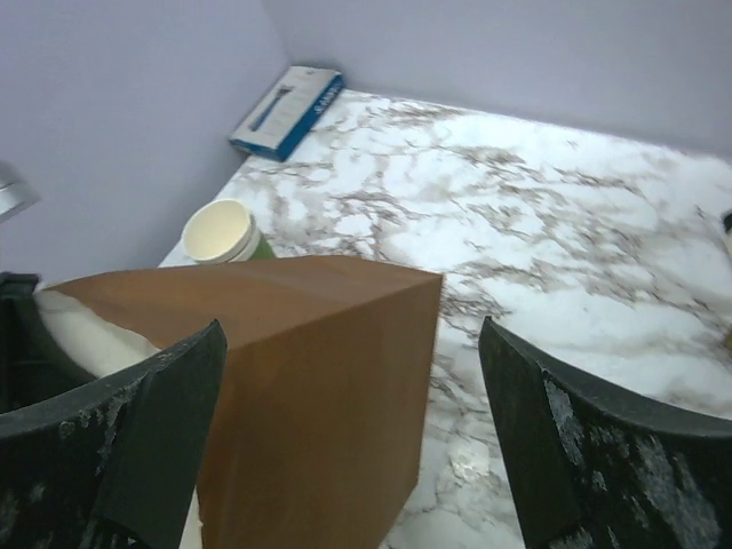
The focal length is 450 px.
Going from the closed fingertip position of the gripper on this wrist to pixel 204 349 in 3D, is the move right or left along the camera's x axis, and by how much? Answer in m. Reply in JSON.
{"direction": "left", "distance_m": 0.042}

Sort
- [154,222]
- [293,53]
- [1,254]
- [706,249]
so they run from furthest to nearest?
[293,53]
[154,222]
[1,254]
[706,249]

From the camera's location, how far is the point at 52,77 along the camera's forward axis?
53.8 cm

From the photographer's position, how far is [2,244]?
0.552 meters

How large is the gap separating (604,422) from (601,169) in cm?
58.1

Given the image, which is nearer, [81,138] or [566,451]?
[566,451]

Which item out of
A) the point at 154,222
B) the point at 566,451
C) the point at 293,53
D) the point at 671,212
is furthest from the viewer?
the point at 293,53

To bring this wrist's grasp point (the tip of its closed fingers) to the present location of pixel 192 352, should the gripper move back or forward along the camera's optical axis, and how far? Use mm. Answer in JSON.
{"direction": "back", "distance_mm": 26}

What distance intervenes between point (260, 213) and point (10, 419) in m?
0.641

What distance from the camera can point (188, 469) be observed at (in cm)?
11.9

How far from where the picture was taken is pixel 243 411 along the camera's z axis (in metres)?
0.191

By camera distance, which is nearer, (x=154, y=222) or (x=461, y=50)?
(x=461, y=50)

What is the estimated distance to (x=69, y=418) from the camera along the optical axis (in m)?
0.076

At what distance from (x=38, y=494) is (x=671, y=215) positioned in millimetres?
604

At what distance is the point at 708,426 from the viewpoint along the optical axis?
0.065 meters

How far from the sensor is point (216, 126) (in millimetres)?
749

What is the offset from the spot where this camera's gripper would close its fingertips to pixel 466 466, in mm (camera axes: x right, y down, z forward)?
(101, 166, 289)

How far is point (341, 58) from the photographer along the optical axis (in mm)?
757

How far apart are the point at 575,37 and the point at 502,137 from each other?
0.154m

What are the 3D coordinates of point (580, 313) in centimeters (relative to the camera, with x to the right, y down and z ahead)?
(22.8, 4.0, 48.3)

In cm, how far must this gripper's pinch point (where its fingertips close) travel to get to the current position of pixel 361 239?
47.3

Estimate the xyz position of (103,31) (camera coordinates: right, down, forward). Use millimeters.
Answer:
(-339, -313, 566)

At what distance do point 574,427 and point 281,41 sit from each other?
34.17 inches

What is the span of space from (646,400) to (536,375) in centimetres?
2.2

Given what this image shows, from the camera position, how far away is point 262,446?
0.204 metres

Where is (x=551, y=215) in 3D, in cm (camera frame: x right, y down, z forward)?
(22.6, -7.6, 55.4)

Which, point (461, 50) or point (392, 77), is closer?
point (461, 50)
